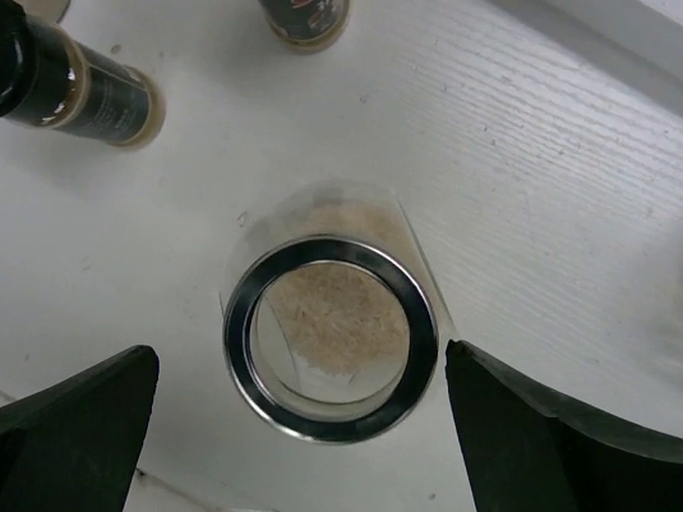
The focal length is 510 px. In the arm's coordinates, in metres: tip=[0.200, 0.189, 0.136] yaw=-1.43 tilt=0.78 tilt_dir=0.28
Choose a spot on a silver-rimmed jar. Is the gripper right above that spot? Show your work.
Silver-rimmed jar: pixel (331, 321)
Going straight down, the gripper lands at: (335, 306)
Error right in the image ≈ -0.002 m
Error up in the image ≈ -0.008 m
Image right, in the arm's axes = (cos(yaw), sin(yaw)) = (cos(-1.43), sin(-1.43)) = (0.140, -0.990)
Image up, in the arm's axes = (-sin(yaw), cos(yaw)) = (0.990, 0.140)
Move = error right · image right + error up · image up = -0.002 · (0.140, -0.990) + (-0.008) · (0.990, 0.140) = (-0.008, 0.001) m
Goal = tip + move = (0.200, 0.189) + (-0.008, 0.001) = (0.192, 0.190) m
Distance to move = √((-0.008)² + 0.001²) = 0.008 m
Lined up (within 0.02 m)? 0.008 < 0.02, so yes
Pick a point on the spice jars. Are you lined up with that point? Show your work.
Spice jars: pixel (74, 92)
Going straight down, the gripper lands at: (335, 306)
Error right in the image ≈ -0.091 m
Error up in the image ≈ 0.089 m
Image right, in the arm's axes = (cos(yaw), sin(yaw)) = (cos(-1.43), sin(-1.43)) = (0.140, -0.990)
Image up, in the arm's axes = (-sin(yaw), cos(yaw)) = (0.990, 0.140)
Move = error right · image right + error up · image up = -0.091 · (0.140, -0.990) + 0.089 · (0.990, 0.140) = (0.075, 0.103) m
Goal = tip + move = (0.200, 0.189) + (0.075, 0.103) = (0.275, 0.292) m
Distance to move = √(0.075² + 0.103²) = 0.127 m
Lined up (within 0.02 m)? 0.127 ≥ 0.02, so no
